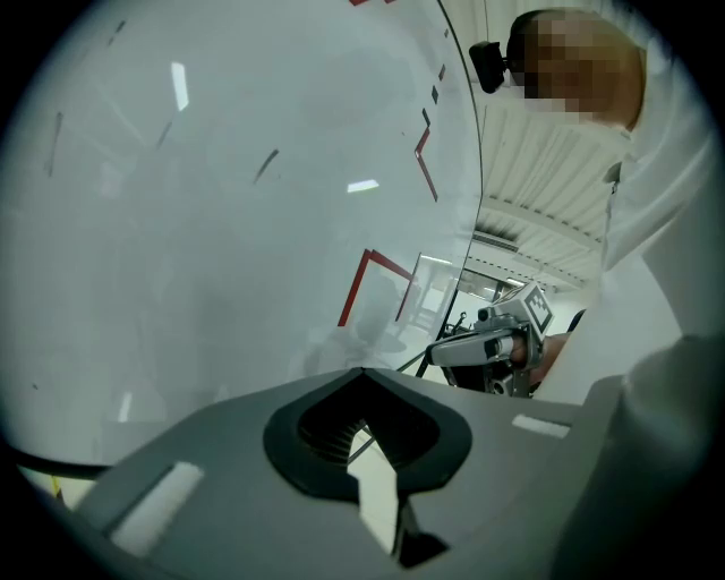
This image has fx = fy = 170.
How far away from the viewer does pixel (514, 317) sit? Give it in mm.
The camera is 183 mm from pixel (514, 317).
Give the depth of pixel (474, 282) relative to the camera. Give it in mm.
I'd estimate 4716 mm.
Distance of pixel (332, 352) from the lens? Give it in mm.
It's about 175 mm away.
Pixel (276, 139) — depth? Give it in mm.
Close to 71 mm.
